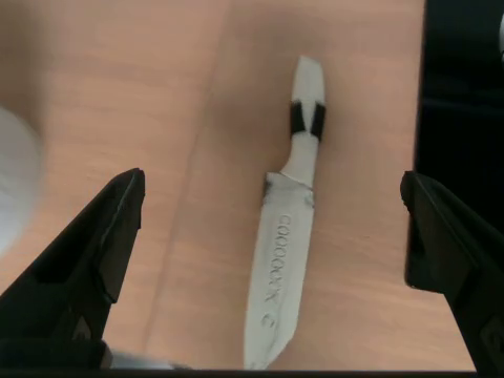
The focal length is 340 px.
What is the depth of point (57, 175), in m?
0.336
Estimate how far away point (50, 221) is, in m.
0.322
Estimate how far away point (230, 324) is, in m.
0.289
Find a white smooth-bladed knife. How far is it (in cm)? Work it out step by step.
Pixel: (286, 224)
Opposite edges: (261, 210), (312, 217)
Apparent size = √((312 - 261)² + (217 - 210)²) = 51 px
Physical size ≈ 4.5 cm
Depth = focal length × physical size / apparent size = 340 × 4.5 / 51 = 30.0 cm
